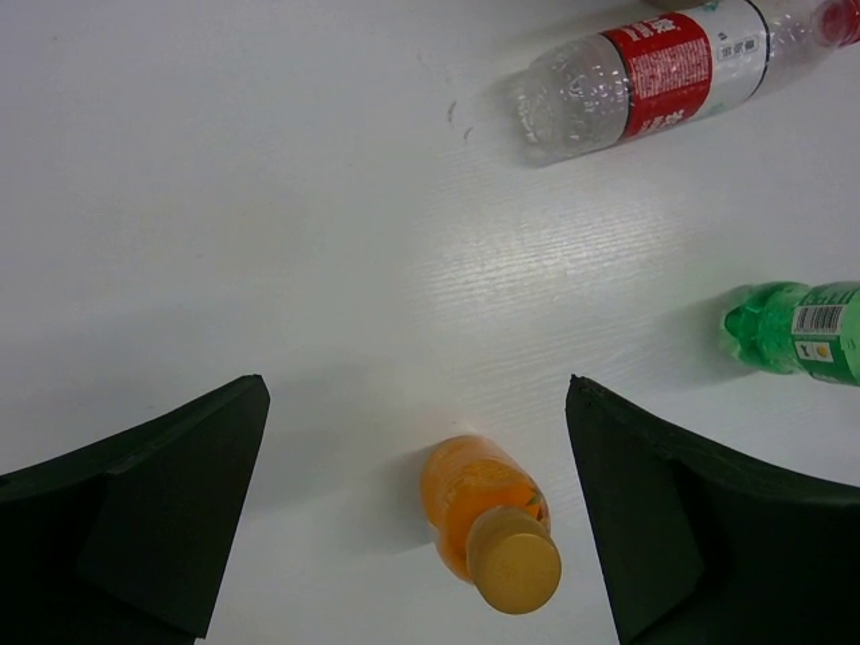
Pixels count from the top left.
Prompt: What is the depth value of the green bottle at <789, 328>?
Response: about 302 mm

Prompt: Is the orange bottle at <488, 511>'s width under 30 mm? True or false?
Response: false

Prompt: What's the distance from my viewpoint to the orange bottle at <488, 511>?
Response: about 251 mm

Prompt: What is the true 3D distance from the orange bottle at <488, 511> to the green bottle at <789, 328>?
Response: about 206 mm

